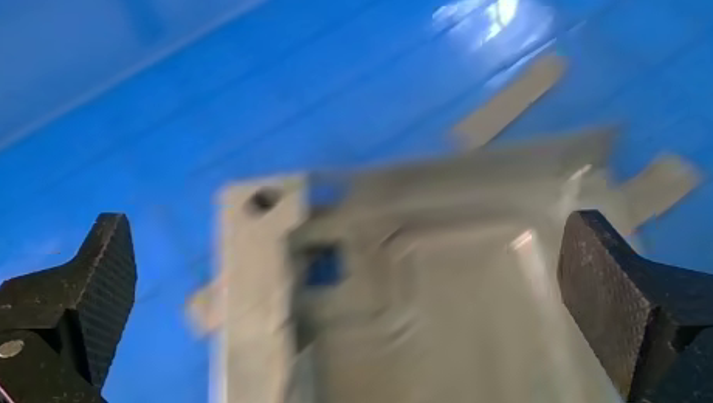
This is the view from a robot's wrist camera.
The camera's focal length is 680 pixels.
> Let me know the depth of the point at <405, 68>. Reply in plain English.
29.6 centimeters.
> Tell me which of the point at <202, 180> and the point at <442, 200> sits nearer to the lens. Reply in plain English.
Should be the point at <442, 200>.
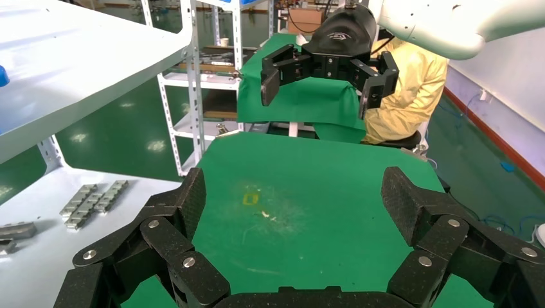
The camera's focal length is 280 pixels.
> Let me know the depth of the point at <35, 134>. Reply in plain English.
28.0 centimeters.
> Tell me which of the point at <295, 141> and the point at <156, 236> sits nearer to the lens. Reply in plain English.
Should be the point at <156, 236>.
